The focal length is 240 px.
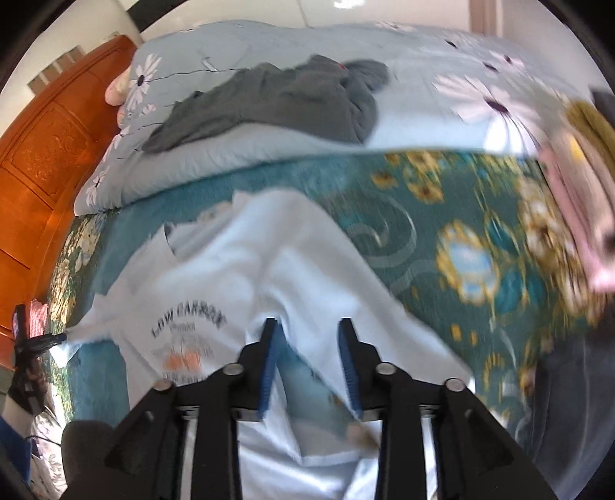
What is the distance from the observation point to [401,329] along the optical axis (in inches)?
6.86

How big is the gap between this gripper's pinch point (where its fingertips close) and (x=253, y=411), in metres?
0.070

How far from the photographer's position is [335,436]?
16.3 cm

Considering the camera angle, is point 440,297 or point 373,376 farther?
point 440,297

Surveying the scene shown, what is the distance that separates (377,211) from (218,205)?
0.228 meters

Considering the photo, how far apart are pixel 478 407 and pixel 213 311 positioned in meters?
0.252

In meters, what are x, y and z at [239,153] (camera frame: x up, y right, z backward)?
(0.163, -0.106, -0.324)

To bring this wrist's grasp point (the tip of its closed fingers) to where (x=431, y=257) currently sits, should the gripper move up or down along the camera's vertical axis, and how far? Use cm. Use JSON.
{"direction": "up", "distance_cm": 4.0}

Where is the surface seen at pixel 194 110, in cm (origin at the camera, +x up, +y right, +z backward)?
(34.3, -26.1, -41.3)

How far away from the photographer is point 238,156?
0.325 meters

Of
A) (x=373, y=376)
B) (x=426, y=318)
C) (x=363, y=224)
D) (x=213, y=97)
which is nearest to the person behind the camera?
(x=373, y=376)

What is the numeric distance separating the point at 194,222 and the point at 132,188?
23.6cm

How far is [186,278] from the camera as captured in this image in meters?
0.275

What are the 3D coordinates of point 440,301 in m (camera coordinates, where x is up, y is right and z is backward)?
(-0.039, 0.124, -0.195)

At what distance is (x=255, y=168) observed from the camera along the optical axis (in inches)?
13.59

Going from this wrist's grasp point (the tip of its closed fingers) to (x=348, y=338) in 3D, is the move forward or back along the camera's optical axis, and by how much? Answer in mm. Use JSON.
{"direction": "back", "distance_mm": 29}

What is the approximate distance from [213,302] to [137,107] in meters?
0.829

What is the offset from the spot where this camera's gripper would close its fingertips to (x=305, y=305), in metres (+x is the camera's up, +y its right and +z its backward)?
(-0.002, -0.004, -0.073)

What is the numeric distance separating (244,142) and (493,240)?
362 mm

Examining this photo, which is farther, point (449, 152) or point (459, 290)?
point (449, 152)

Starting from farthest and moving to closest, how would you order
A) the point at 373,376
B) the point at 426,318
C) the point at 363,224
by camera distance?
1. the point at 363,224
2. the point at 426,318
3. the point at 373,376

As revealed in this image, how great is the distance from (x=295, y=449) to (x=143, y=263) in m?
0.345

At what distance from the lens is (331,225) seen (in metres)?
0.231

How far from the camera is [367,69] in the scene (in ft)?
0.976

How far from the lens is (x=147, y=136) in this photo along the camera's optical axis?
0.454 m

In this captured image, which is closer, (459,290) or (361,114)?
(459,290)

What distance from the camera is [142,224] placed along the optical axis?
1.254 feet
